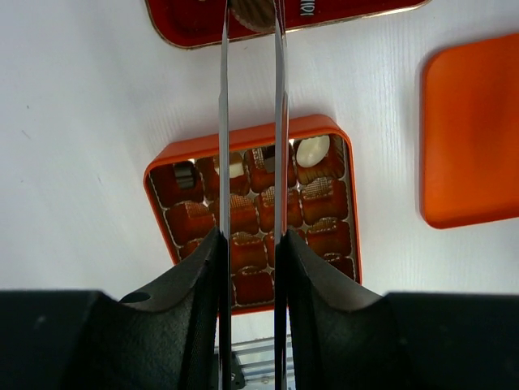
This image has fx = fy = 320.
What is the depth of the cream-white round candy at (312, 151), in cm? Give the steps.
Actual span ≈ 3.1 cm
Edges: (296, 155), (328, 148)
Span in the image = √((328 - 296)² + (155 - 148)²) = 33 px
Depth = focal length × actual span / span in the image = 320 × 3.1 / 33 = 30.1 cm
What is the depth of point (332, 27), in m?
0.276
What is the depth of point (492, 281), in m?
0.393
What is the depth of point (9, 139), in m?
0.321
